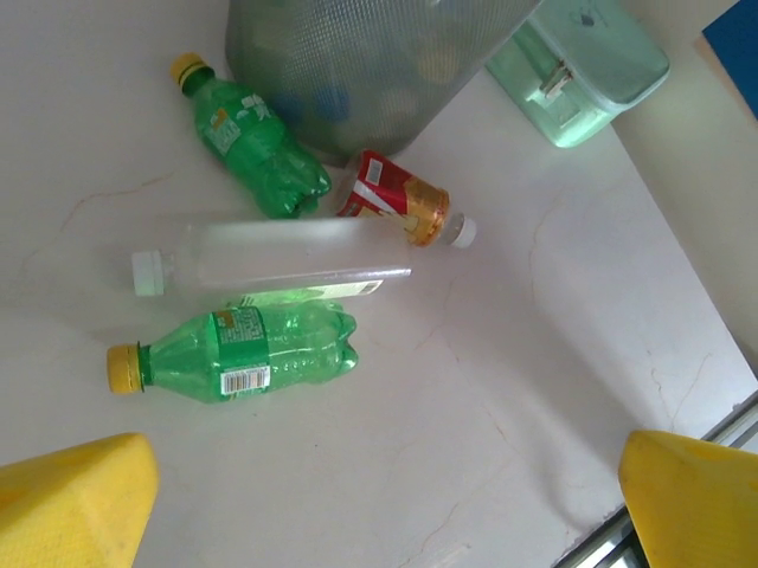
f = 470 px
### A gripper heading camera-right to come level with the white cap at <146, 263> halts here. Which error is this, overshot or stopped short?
overshot

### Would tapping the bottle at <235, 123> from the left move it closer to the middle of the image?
yes

